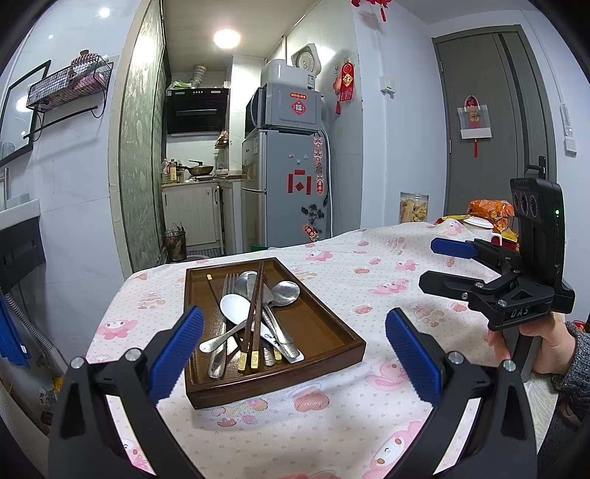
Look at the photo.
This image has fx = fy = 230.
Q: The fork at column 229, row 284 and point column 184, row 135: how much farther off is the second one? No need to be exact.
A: That's about 78 in.
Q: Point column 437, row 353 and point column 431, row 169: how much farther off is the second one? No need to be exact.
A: That's about 47 in.
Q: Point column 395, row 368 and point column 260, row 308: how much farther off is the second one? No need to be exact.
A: That's about 3 in.
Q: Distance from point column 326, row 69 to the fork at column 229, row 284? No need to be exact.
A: Estimated: 55 in.
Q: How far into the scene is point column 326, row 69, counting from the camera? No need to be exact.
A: Estimated at 43 in.
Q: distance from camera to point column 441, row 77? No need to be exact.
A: I'd estimate 43 in.
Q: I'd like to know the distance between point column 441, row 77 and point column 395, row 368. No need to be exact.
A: About 77 in.
